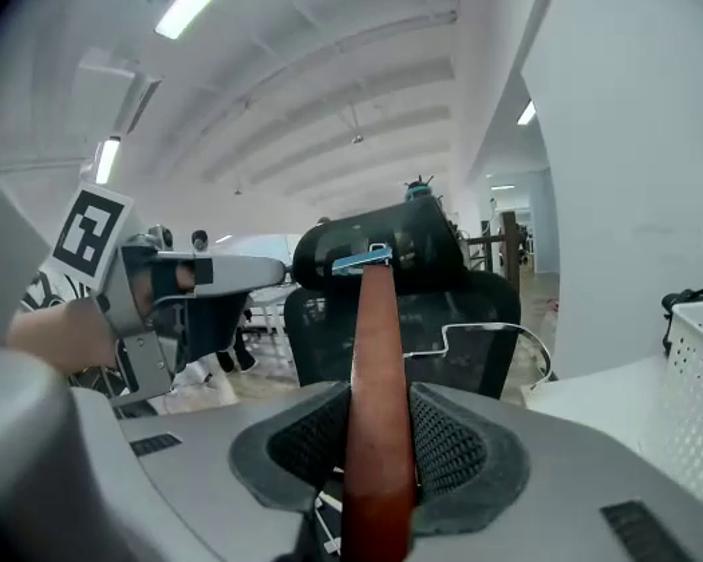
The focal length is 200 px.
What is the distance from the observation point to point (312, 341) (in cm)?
50.5

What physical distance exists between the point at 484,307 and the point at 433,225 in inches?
6.80

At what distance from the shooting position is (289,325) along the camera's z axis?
54.2 cm

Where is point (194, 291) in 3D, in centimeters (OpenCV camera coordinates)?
(-11.9, 0.7, 13.7)

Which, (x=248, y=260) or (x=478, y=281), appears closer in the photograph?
(x=248, y=260)

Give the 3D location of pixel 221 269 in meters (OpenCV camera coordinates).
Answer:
(-0.099, -0.009, 0.145)

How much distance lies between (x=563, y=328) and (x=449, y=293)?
1.27 m

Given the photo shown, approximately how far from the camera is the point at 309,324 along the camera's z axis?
0.51m

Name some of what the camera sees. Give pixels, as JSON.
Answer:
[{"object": "dark brown wooden hanger", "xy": [376, 379]}]

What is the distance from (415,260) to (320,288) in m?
0.23

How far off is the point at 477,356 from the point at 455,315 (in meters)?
0.09

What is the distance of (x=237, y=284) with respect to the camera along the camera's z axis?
15.5cm

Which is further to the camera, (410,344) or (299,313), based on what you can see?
(299,313)

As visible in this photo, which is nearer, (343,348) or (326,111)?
(343,348)

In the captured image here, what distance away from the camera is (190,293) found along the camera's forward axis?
0.464ft

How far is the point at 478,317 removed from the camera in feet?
1.04

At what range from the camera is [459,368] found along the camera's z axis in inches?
12.75

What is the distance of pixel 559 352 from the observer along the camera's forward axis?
891 millimetres
